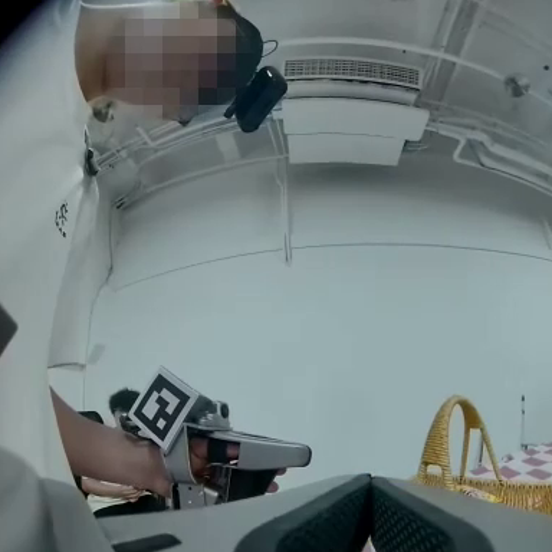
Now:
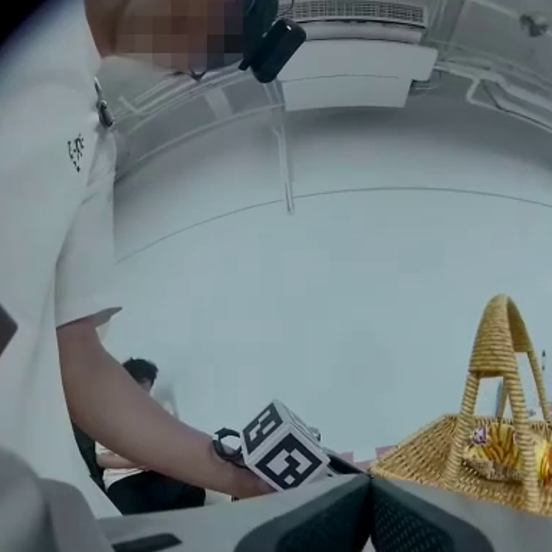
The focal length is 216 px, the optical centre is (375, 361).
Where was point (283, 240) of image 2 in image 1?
[280, 288]
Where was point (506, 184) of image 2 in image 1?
[488, 238]
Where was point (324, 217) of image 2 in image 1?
[319, 269]
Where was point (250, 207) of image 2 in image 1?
[251, 253]
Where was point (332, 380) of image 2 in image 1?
[321, 424]
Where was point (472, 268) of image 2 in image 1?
[455, 318]
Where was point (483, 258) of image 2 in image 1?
[466, 308]
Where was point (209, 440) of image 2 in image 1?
moved
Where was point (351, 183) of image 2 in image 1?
[345, 237]
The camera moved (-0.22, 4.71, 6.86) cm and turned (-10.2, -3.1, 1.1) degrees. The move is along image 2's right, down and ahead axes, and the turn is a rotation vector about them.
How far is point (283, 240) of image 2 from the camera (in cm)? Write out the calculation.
In image 1: (280, 288)
Lens distortion: too large to triangulate
Depth by eye ≈ 115.9 cm
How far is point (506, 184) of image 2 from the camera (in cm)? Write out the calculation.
In image 1: (488, 238)
Lens distortion: too large to triangulate
Depth by eye ≈ 130.2 cm
